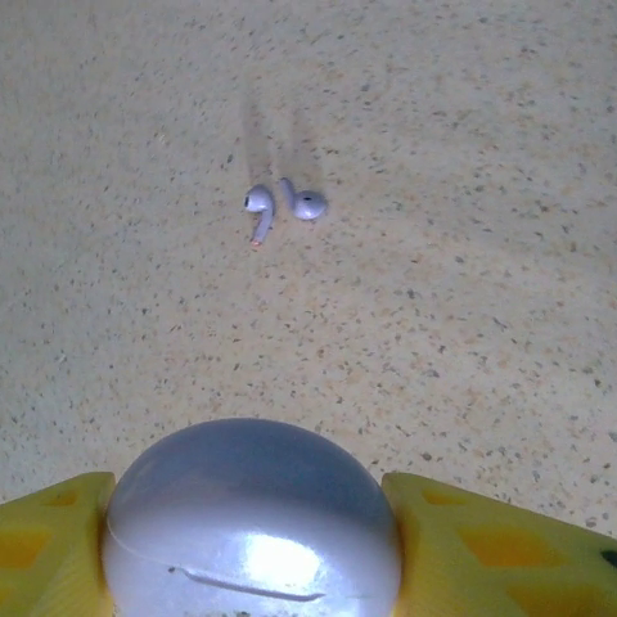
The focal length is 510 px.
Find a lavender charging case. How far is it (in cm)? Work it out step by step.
Location: (252, 546)
Opposite edges: (108, 518), (392, 518)
Size in pixels = 392 - 108 = 284 px
True size ≈ 4.3 cm
Depth = focal length × true size / size in pixels = 510 × 4.3 / 284 = 7.7 cm
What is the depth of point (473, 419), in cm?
21.6
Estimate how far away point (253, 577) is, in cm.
7.1
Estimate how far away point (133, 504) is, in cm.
7.4
